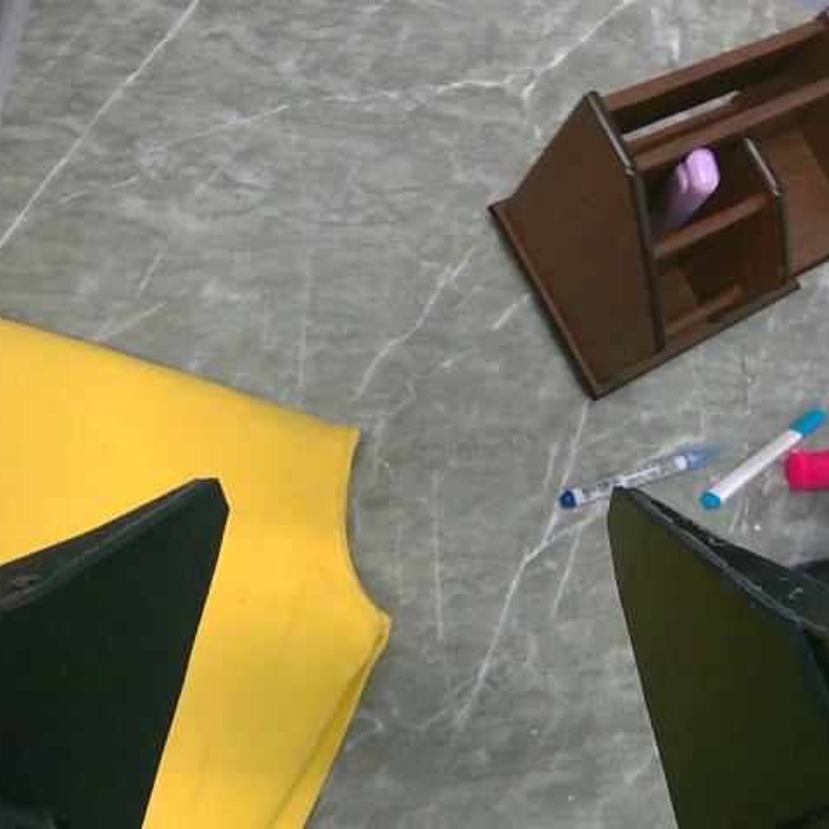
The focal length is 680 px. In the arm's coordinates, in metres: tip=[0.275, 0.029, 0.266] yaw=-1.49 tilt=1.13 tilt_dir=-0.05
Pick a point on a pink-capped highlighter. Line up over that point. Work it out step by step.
Pink-capped highlighter: pixel (695, 180)
Where the gripper would land: (322, 545)
Error right in the image: about 0.175 m
Error up in the image: about 0.188 m
Image right, in the arm's axes = (cos(yaw), sin(yaw)) = (cos(-1.49), sin(-1.49)) = (0.081, -0.997)
Image up, in the arm's axes = (-sin(yaw), cos(yaw)) = (0.997, 0.081)
Move = error right * image right + error up * image up = 0.175 * (0.081, -0.997) + 0.188 * (0.997, 0.081) = (0.202, -0.159) m
Target = tip + move = (0.275, 0.029) + (0.202, -0.159) = (0.477, -0.130) m
Length of the move = sqrt(0.202^2 + (-0.159)^2) = 0.257 m
Lined up already (within 0.02 m)? 0.257 >= 0.02, so no
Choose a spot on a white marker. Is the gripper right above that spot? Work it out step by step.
White marker: pixel (752, 467)
Where the gripper would land: (322, 545)
Error right in the image: about 0.292 m
Error up in the image: about 0.061 m
Image right, in the arm's axes = (cos(yaw), sin(yaw)) = (cos(-1.49), sin(-1.49)) = (0.081, -0.997)
Image up, in the arm's axes = (-sin(yaw), cos(yaw)) = (0.997, 0.081)
Move = error right * image right + error up * image up = 0.292 * (0.081, -0.997) + 0.061 * (0.997, 0.081) = (0.084, -0.286) m
Target = tip + move = (0.275, 0.029) + (0.084, -0.286) = (0.359, -0.257) m
Length of the move = sqrt(0.084^2 + (-0.286)^2) = 0.298 m
Lined up (within 0.02 m)? 0.298 >= 0.02, so no
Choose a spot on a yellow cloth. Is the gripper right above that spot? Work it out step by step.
Yellow cloth: pixel (35, 436)
Where the gripper would land: (322, 545)
Error right in the image: about -0.146 m
Error up in the image: about 0.050 m
Image right, in the arm's axes = (cos(yaw), sin(yaw)) = (cos(-1.49), sin(-1.49)) = (0.081, -0.997)
Image up, in the arm's axes = (-sin(yaw), cos(yaw)) = (0.997, 0.081)
Move = error right * image right + error up * image up = -0.146 * (0.081, -0.997) + 0.050 * (0.997, 0.081) = (0.038, 0.150) m
Target = tip + move = (0.275, 0.029) + (0.038, 0.150) = (0.313, 0.179) m
Length of the move = sqrt(0.038^2 + 0.150^2) = 0.155 m
Lined up (within 0.02 m)? 0.155 >= 0.02, so no
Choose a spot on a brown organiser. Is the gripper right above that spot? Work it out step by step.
Brown organiser: pixel (629, 301)
Where the gripper would land: (322, 545)
Error right in the image: about 0.154 m
Error up in the image: about 0.132 m
Image right, in the arm's axes = (cos(yaw), sin(yaw)) = (cos(-1.49), sin(-1.49)) = (0.081, -0.997)
Image up, in the arm's axes = (-sin(yaw), cos(yaw)) = (0.997, 0.081)
Move = error right * image right + error up * image up = 0.154 * (0.081, -0.997) + 0.132 * (0.997, 0.081) = (0.144, -0.143) m
Target = tip + move = (0.275, 0.029) + (0.144, -0.143) = (0.419, -0.114) m
Length of the move = sqrt(0.144^2 + (-0.143)^2) = 0.203 m
Lined up (within 0.02 m)? 0.203 >= 0.02, so no
